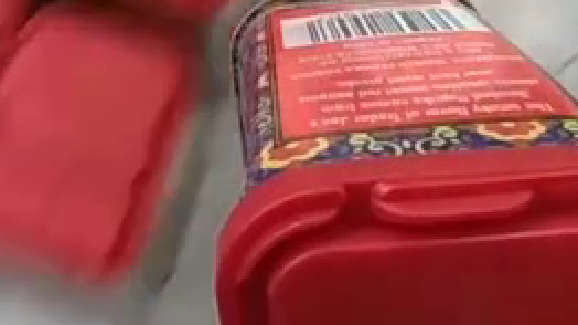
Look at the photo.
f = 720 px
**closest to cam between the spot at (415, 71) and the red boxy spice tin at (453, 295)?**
The red boxy spice tin at (453, 295).

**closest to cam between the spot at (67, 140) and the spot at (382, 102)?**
The spot at (382, 102).

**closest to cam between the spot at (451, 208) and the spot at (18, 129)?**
The spot at (451, 208).

